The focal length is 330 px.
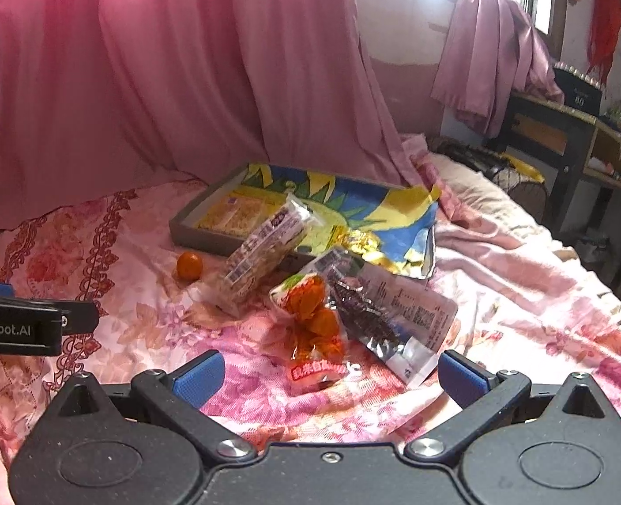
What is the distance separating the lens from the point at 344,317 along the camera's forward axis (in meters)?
0.324

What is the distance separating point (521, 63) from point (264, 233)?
0.879 meters

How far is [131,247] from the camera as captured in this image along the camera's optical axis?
0.408m

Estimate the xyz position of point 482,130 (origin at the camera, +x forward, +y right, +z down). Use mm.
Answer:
(864, 516, -384)

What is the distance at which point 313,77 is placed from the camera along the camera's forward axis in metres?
0.673

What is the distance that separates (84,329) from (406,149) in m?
0.704

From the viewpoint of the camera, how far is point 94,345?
0.906ft

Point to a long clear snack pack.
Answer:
(266, 252)

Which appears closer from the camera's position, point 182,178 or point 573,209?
point 182,178

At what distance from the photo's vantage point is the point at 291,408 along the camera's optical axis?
25.4cm

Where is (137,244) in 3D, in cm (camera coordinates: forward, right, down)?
(41.1, -23.8, -1.3)

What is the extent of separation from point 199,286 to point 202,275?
0.021 m

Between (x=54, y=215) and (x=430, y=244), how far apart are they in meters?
0.618

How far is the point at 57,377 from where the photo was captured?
22.8 cm

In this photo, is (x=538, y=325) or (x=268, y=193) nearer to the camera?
(x=538, y=325)

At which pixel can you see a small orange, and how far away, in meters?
(189,266), 0.371 meters

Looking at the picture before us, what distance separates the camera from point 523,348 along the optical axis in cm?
31.9

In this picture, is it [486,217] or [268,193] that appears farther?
[268,193]

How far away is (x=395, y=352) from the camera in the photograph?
0.302 metres

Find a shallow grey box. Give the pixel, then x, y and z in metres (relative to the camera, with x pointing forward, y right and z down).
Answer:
(195, 236), at (0.423, -0.153, -0.022)
